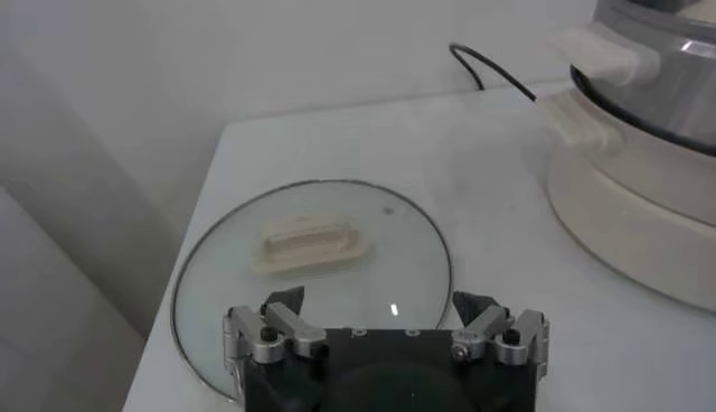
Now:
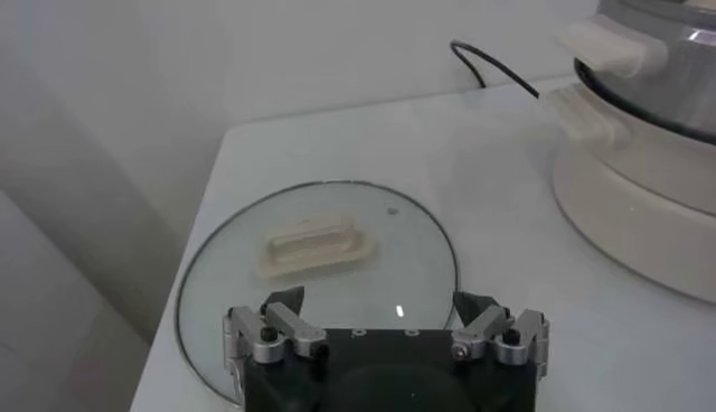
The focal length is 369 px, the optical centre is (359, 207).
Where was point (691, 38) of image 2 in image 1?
[684, 49]
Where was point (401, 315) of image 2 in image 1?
[395, 313]
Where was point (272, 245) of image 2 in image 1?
[269, 242]
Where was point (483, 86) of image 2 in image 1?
[482, 89]
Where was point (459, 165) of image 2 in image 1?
[455, 166]
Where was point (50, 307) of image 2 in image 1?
[46, 300]
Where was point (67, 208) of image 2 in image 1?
[64, 202]
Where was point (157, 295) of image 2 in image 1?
[152, 290]
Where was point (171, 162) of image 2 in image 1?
[169, 158]
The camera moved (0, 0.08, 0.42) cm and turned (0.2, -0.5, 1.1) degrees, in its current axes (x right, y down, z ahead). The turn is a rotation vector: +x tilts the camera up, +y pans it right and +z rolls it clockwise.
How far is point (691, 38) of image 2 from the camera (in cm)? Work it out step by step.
Match in image 1: (684, 49)
Lens distortion: small
Without the rotation = (684, 49) rotated by (-0.2, 0.5, -1.1) degrees = (686, 43)
Disparity in x = 686 − 691 = -5 px, too small to triangulate
Depth ≈ 24.0 cm
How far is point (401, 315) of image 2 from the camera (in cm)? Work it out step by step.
Match in image 1: (395, 313)
Lens distortion: small
Without the rotation = (395, 313) rotated by (-0.2, 0.5, -1.1) degrees = (400, 314)
Disparity in x = 400 − 401 = -1 px, too small to triangulate
Depth ≈ 32.8 cm
